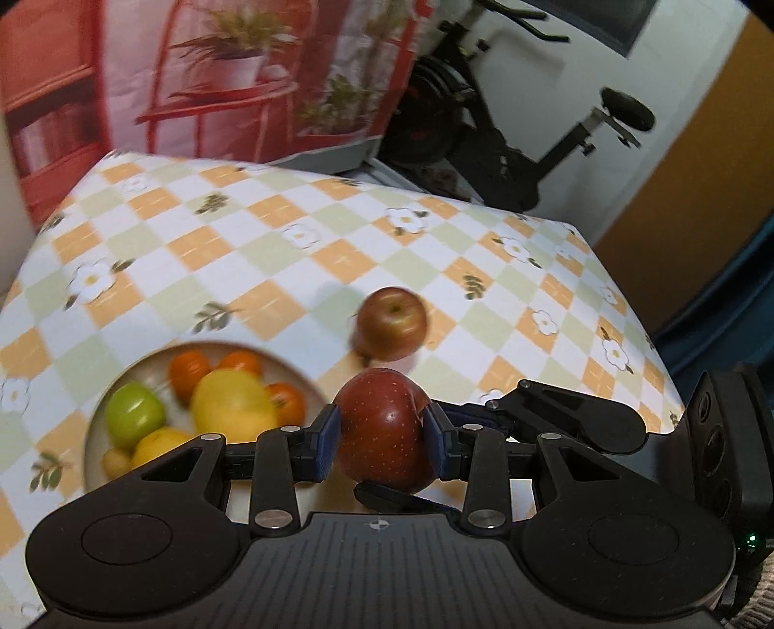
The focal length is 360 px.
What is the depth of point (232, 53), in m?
0.587
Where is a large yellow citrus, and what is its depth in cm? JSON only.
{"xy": [230, 402], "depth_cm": 19.1}
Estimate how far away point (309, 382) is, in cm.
26.5
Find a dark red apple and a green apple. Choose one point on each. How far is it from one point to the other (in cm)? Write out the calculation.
Dark red apple: at (380, 405), depth ≈ 15.9 cm
Green apple: at (135, 411), depth ≈ 19.0 cm
Gap in the image plane ≈ 15.8 cm
Depth gap = 19.0 - 15.9 = 3.1 cm
Straight-line distance = √(gap in the image plane² + depth gap²) = √(15.8² + 3.1²) = 16.1 cm
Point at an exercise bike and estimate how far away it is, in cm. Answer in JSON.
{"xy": [428, 129], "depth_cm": 127.1}
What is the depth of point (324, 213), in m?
0.435
